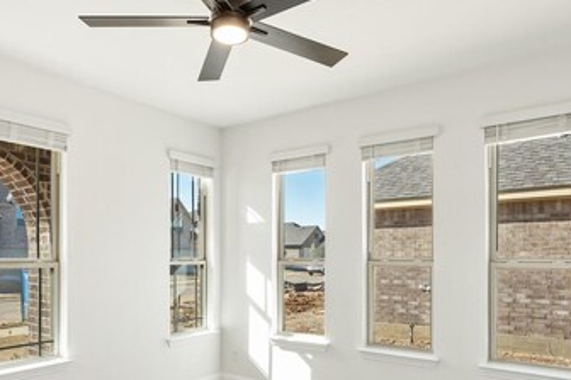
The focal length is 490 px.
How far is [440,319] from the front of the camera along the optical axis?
3.69 meters

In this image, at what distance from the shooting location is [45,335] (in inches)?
136

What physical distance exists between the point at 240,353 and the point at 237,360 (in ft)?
0.29

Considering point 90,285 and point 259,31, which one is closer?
point 259,31

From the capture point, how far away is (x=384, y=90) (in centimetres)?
418

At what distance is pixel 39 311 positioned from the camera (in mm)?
3453

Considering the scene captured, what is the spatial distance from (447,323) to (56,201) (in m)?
3.08

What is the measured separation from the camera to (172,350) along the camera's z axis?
437 cm

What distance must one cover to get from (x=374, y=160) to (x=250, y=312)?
1889 mm

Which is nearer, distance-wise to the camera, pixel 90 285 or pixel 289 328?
pixel 90 285

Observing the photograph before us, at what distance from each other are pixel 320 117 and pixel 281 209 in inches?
36.8

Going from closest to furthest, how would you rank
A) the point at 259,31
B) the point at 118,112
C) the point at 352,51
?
the point at 259,31 → the point at 352,51 → the point at 118,112

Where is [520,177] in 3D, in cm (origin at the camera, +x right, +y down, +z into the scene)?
(163, -7, 359)

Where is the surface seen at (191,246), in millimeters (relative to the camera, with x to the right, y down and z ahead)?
(-954, 580, 4828)

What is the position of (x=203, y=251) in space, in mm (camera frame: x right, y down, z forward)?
(-854, 645, 4937)

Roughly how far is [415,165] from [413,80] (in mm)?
647

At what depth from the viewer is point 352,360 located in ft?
13.3

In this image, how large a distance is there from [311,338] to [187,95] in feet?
7.87

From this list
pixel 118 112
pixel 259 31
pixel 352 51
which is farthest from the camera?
pixel 118 112

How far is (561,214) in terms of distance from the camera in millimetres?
3412

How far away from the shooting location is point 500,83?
3675 mm

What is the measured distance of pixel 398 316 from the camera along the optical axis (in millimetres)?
3995

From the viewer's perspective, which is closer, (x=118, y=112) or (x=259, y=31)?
(x=259, y=31)
